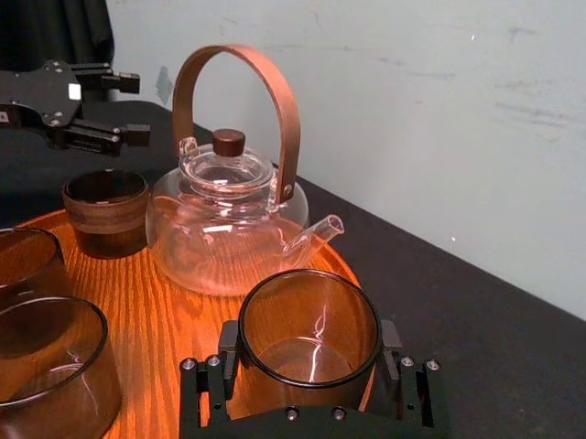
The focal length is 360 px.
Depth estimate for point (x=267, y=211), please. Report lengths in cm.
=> 28 centimeters
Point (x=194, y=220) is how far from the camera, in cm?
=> 28 centimeters
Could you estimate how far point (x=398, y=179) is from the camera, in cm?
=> 43 centimeters
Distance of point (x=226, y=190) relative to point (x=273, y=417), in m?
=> 0.18 meters
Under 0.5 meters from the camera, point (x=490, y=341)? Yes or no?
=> yes
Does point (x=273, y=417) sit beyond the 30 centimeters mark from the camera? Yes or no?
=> no
